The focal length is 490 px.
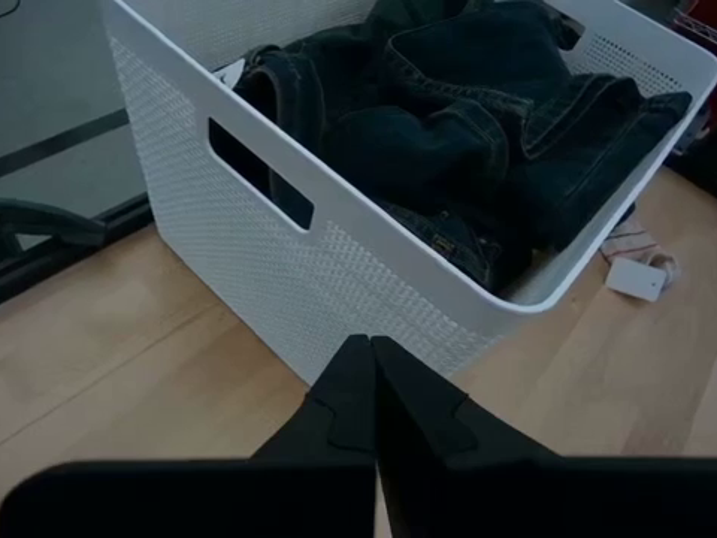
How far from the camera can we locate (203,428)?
0.34 meters

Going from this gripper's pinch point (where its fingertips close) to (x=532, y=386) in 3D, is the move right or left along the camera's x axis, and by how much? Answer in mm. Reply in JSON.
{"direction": "right", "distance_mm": 150}

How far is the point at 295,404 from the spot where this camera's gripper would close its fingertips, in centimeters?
27.9

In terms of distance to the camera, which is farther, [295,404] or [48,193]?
[48,193]

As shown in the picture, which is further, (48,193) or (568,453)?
(48,193)

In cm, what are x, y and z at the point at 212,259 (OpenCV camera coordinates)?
(-11.1, -0.7, 36.0)

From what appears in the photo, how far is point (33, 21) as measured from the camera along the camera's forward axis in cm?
185.5

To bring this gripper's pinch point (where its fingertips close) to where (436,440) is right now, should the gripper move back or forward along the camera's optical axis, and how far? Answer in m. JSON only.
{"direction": "back", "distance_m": 0.047}

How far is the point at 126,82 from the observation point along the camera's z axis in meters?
0.29

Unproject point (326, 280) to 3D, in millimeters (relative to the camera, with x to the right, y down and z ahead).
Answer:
(-18, 6, 265)

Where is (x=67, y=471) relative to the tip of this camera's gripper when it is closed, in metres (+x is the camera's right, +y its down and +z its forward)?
(-0.025, -0.005, -0.076)

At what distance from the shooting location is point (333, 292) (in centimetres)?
26.8

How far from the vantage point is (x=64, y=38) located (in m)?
1.85

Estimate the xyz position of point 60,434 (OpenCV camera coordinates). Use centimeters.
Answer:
(-20.3, 11.3, 31.4)

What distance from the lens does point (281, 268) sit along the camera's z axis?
295 millimetres

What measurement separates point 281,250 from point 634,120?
0.24 metres

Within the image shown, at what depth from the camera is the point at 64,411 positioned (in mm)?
323

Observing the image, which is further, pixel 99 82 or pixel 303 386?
pixel 99 82

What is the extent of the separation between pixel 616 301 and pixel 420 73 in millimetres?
346

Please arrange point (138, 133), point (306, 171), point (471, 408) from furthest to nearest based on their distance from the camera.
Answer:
point (138, 133)
point (306, 171)
point (471, 408)

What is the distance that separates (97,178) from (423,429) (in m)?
1.69

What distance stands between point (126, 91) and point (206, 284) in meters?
0.17

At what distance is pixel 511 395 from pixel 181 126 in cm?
34.0

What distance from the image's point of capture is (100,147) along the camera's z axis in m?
1.58

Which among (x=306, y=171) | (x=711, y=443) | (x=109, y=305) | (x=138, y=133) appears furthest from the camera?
(x=711, y=443)

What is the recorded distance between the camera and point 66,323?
35.9 centimetres

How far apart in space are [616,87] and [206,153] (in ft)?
0.84
